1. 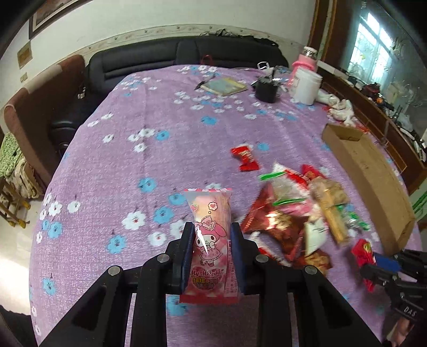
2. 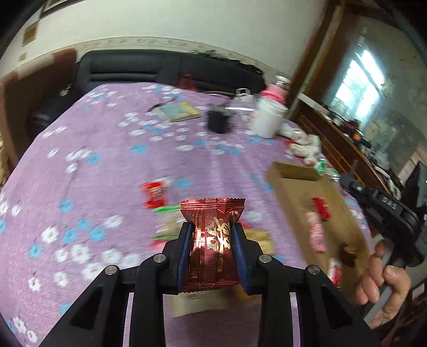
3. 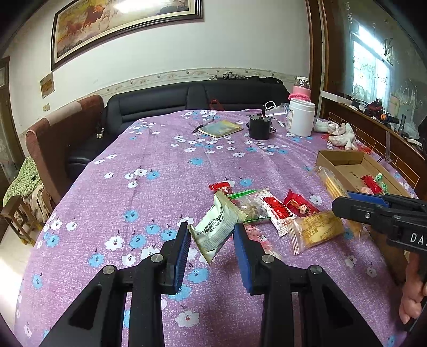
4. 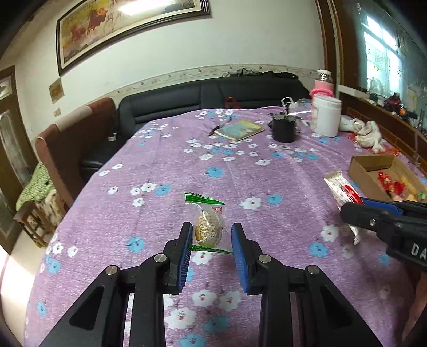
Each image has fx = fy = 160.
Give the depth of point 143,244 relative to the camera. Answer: about 174 mm
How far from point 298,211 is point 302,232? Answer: about 32 mm
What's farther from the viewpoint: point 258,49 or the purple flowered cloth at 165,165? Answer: point 258,49
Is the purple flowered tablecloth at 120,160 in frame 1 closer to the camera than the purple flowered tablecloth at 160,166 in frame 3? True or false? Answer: true
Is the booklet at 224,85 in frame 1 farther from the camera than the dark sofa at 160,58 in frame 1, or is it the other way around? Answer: the dark sofa
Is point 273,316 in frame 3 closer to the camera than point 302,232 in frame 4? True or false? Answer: true
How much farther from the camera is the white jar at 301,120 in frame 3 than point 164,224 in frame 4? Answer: 208 mm
